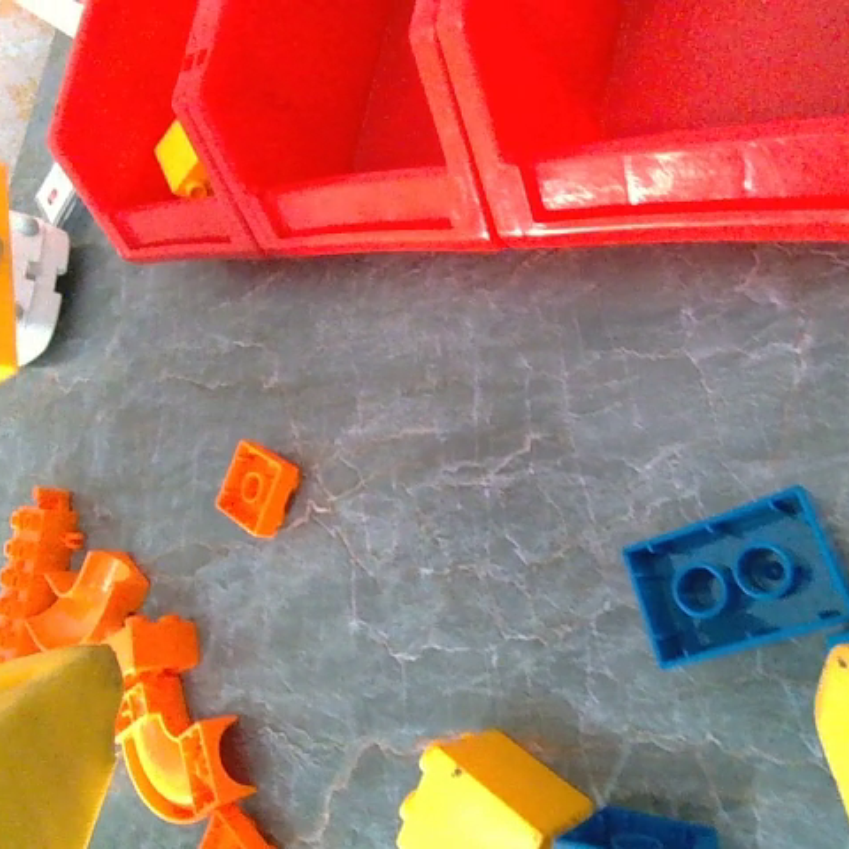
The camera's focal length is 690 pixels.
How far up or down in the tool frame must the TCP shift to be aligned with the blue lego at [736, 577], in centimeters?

The TCP, moving up or down in the gripper's own frame to center on the blue lego at [736, 577], needs to go 3.5 centimeters down.

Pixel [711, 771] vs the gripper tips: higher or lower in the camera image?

Pixel [711, 771] is lower in the camera image.

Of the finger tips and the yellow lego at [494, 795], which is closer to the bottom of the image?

The yellow lego at [494, 795] is nearer the bottom of the image than the finger tips.

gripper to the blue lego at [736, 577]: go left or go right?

I'm going with right.

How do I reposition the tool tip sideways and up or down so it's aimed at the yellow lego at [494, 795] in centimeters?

I'd say 0.6 centimeters to the right and 9.7 centimeters down.

